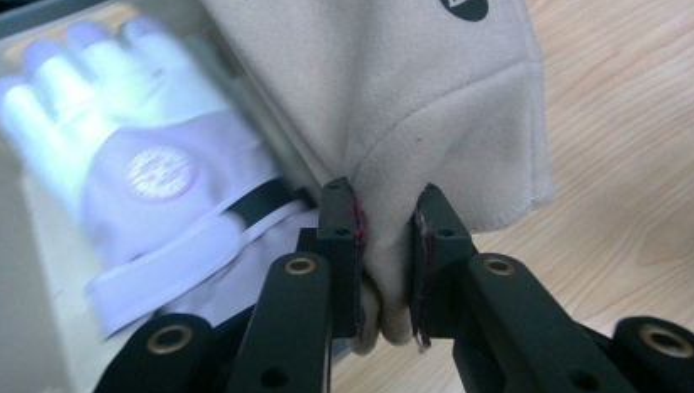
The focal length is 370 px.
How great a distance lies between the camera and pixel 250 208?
169mm

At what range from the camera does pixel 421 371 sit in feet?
0.646

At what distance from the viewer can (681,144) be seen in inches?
10.33

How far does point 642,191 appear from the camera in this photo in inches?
9.66

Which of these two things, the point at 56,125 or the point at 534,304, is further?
the point at 56,125

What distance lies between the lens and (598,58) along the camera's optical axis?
0.305m

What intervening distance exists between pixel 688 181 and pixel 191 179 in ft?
1.030

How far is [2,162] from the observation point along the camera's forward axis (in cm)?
25.3

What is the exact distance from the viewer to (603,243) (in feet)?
0.749

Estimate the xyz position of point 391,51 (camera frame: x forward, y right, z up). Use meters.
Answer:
(0.094, 0.011, 0.037)

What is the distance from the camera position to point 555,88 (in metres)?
0.291

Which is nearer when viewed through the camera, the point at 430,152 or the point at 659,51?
the point at 430,152

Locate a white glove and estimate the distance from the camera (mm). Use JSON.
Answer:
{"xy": [145, 176], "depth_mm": 171}

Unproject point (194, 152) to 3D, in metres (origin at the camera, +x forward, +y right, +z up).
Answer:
(0.182, -0.076, 0.022)

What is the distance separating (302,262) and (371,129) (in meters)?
0.039

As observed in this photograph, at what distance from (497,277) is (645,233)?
228mm

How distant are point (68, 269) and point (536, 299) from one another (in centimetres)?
26.8

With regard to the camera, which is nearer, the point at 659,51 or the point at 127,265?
the point at 127,265
